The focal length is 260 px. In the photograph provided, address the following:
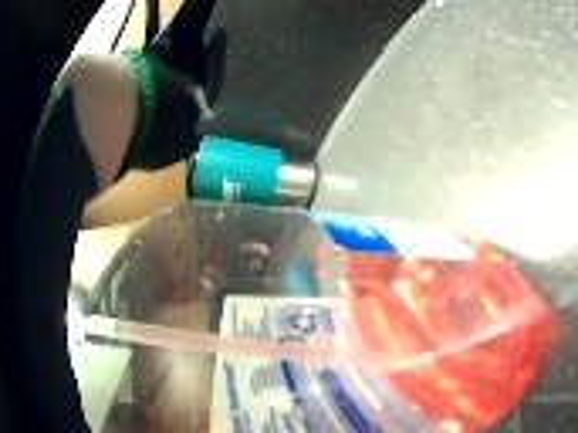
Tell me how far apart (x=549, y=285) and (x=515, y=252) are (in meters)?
0.025

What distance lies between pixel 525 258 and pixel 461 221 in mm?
49

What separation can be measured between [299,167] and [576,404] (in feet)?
1.578

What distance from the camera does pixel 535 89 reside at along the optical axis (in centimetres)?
8.5

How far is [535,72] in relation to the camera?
0.085 metres

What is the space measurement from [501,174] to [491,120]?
1.53 inches

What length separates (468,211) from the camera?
0.122 m

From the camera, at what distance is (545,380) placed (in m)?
0.057

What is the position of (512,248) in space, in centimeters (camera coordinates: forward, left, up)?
(8.9, -10.3, -1.3)

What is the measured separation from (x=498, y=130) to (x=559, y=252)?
8.1 cm

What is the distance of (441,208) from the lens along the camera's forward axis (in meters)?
0.146

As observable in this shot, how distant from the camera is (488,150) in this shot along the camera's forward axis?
0.114m

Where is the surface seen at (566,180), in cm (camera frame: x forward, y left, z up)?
(6.5, -11.3, 2.2)

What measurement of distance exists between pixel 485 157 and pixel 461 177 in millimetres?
21

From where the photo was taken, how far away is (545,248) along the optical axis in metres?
0.071

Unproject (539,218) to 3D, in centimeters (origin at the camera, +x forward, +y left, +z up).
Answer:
(7.7, -10.8, 0.3)

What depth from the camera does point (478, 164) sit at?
0.393 ft

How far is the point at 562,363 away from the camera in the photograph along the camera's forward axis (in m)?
0.051
